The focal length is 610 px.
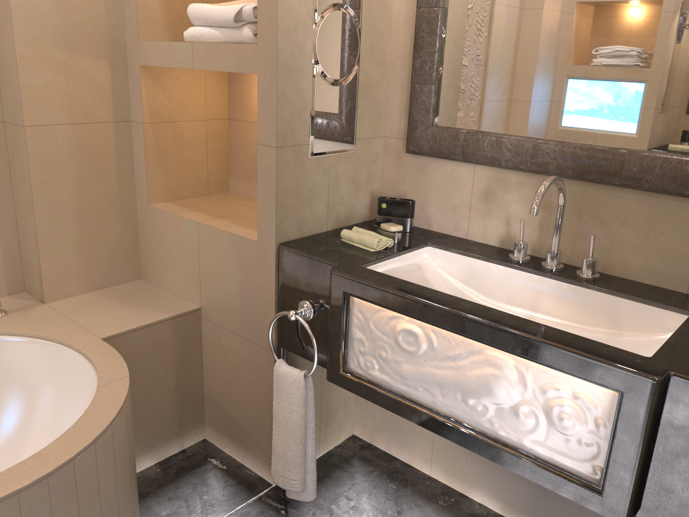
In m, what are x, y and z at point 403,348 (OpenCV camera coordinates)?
(0.15, 0.22, 1.54)

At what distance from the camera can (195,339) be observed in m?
2.16

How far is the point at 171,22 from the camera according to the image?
2.14 meters

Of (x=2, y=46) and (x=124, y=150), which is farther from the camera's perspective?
(x=124, y=150)

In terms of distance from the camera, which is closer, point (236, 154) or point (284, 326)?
point (284, 326)

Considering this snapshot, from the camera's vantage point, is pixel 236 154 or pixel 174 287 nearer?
pixel 174 287

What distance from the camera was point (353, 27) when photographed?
1.84 meters

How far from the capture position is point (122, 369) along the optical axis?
1.71m

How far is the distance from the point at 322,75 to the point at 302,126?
0.53 ft

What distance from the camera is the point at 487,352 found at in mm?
1379

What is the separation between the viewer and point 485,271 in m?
1.78

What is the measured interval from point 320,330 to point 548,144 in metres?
0.82

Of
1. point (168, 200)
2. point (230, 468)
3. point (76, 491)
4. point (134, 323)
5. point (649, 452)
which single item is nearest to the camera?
point (649, 452)

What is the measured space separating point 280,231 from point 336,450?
927mm

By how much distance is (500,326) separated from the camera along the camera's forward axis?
1313 mm

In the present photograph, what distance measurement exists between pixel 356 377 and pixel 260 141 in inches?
28.3

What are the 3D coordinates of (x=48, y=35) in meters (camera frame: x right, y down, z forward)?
(-0.93, -0.70, 1.92)

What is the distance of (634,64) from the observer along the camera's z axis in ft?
4.96

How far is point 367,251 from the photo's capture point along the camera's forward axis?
69.9 inches

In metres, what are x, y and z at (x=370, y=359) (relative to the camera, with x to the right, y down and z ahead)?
(0.07, 0.27, 1.63)

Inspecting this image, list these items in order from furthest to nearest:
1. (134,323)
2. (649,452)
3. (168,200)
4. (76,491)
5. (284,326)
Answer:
(168,200) > (134,323) > (284,326) > (76,491) > (649,452)

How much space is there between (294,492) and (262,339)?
1.57ft

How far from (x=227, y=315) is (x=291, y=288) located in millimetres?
351
